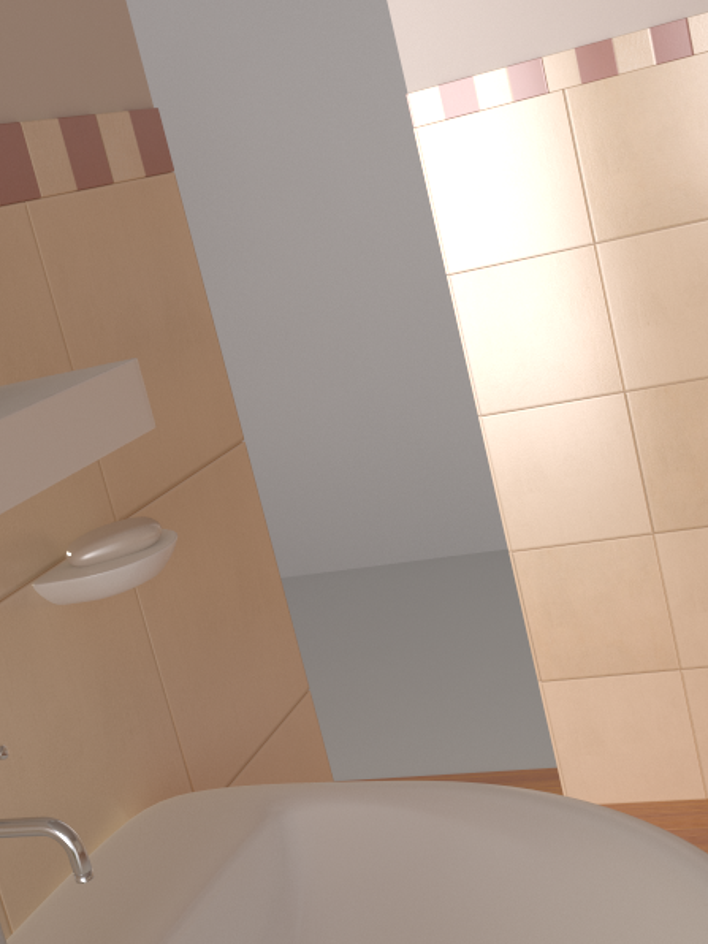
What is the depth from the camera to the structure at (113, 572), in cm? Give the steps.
Opposite edges: (33, 586), (177, 538)
True span across the view ≈ 11.5 cm
Span in the image = √((177 − 33)² + (586 − 538)²) = 152 px
Focal length ≈ 1400 px
Depth = focal length × true span / span in the image = 1400 × 11.5 / 152 = 105.9 cm
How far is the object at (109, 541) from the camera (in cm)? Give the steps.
Opposite edges: (67, 553), (160, 527)
True span across the view ≈ 7.3 cm
Span in the image = √((160 − 67)² + (553 − 527)²) = 97 px
Depth = focal length × true span / span in the image = 1400 × 7.3 / 97 = 105.4 cm
